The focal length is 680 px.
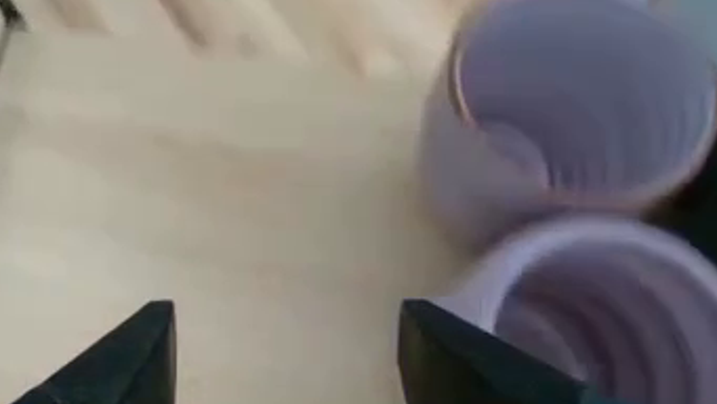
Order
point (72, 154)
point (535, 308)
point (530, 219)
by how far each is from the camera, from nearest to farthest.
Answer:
1. point (530, 219)
2. point (535, 308)
3. point (72, 154)

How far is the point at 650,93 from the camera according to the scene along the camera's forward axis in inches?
10.48

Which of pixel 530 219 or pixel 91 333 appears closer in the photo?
pixel 530 219

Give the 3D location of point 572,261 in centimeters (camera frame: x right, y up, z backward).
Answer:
(6.6, -1.9, -23.4)

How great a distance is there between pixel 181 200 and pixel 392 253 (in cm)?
10.1

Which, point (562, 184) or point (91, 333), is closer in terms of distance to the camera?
point (91, 333)

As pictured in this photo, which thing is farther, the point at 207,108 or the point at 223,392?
the point at 207,108

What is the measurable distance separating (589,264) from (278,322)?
134 mm

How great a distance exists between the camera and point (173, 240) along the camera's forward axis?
310 millimetres

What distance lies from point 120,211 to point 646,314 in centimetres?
21.7

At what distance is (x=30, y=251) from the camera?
29.8 centimetres

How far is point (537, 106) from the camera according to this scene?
0.313 m

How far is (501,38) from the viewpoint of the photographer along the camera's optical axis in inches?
10.37

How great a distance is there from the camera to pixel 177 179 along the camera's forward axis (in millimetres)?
319

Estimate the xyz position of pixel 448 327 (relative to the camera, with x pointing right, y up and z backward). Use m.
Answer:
(0.012, -0.017, -0.097)

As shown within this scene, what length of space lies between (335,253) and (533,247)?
0.118 metres

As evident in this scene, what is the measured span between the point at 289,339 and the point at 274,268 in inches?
1.30

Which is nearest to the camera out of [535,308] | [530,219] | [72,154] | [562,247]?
[562,247]

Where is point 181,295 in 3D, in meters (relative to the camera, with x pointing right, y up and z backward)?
(-0.081, -0.043, -0.303)

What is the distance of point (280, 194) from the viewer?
323mm

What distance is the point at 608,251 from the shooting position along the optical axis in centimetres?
22.6

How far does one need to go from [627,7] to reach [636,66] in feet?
0.074

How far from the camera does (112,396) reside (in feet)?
0.222
